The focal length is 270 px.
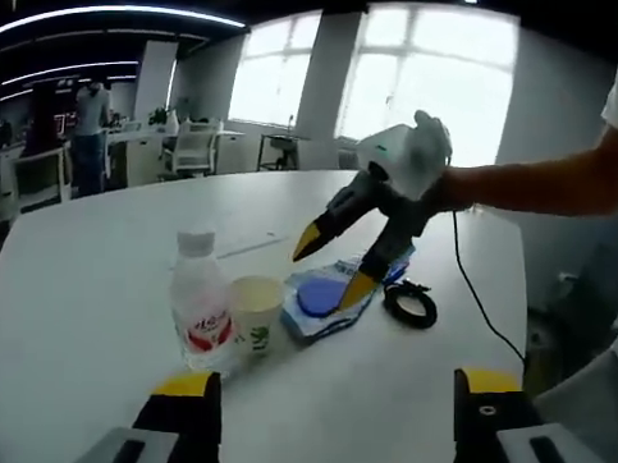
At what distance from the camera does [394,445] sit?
204 millimetres

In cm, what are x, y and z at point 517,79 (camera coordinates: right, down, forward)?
(172.8, -138.7, 152.4)

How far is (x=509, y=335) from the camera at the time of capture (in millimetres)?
389

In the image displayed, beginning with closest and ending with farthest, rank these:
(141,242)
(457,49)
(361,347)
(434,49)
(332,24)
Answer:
(361,347)
(141,242)
(457,49)
(434,49)
(332,24)

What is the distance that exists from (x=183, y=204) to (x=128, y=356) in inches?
22.21

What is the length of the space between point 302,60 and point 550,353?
13.723 feet

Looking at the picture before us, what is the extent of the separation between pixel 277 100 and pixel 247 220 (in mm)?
3420

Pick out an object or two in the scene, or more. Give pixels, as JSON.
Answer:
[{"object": "white tabletop", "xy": [87, 273]}, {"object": "water bottle", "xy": [201, 311]}]

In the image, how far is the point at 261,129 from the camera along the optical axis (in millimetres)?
3768

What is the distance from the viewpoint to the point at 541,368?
45.72 inches

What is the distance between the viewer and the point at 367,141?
0.741ft

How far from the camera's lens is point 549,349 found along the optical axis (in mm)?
1231

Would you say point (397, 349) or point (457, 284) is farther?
point (457, 284)

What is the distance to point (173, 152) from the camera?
8.527 ft

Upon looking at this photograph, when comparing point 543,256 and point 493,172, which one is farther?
point 543,256

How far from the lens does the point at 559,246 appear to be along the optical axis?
151.8 cm

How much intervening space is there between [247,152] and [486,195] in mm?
3606

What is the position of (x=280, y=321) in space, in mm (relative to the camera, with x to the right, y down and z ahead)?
(-42, 128, 371)
